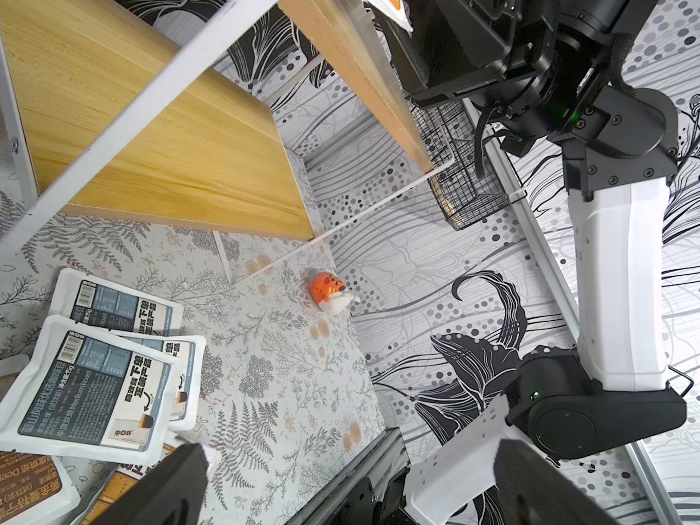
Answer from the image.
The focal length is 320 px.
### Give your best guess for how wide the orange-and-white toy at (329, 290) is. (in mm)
approx. 89 millimeters

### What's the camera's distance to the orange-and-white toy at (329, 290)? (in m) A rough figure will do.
approx. 0.65 meters

